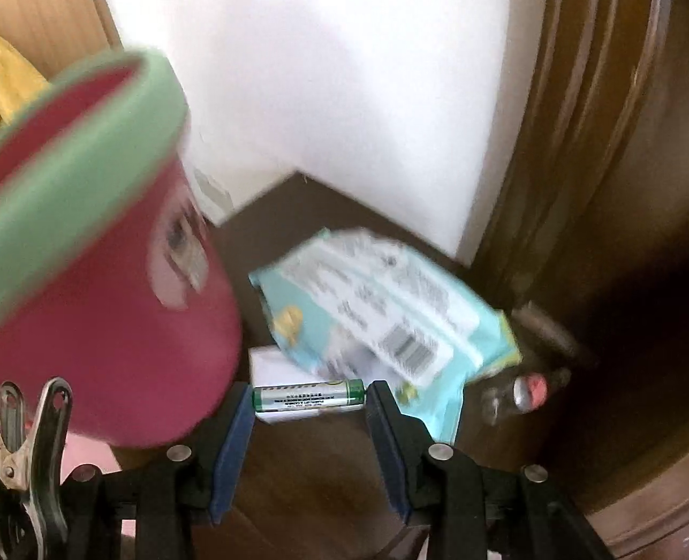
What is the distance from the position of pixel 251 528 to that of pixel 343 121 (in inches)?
16.21

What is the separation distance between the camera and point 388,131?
299 millimetres

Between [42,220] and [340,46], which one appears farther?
[340,46]

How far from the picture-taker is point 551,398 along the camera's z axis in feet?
0.93

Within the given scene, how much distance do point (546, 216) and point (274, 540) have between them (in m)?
0.34

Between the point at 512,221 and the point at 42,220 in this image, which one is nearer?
the point at 42,220

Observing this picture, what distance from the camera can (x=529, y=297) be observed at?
0.871ft

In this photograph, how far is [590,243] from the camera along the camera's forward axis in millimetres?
188

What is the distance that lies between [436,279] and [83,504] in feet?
0.91

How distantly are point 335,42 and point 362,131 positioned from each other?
0.328 ft

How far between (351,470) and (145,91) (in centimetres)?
30.5

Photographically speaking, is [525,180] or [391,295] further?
[391,295]

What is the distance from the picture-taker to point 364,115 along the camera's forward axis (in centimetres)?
30.4

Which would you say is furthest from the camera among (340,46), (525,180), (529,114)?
(340,46)

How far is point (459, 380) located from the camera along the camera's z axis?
0.24m

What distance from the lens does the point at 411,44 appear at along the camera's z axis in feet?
0.71

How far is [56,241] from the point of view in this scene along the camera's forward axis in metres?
0.07

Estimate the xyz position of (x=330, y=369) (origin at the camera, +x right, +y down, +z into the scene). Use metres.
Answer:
(-0.011, 0.071, 0.258)

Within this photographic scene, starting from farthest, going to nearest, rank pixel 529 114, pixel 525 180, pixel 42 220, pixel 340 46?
pixel 340 46 → pixel 525 180 → pixel 529 114 → pixel 42 220

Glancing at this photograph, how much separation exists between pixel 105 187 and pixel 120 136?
0.02m

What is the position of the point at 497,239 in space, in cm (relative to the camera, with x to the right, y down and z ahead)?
(13.2, -3.6, 26.2)

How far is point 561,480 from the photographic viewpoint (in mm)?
205

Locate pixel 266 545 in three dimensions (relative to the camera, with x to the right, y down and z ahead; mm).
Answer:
(-63, 232, 216)
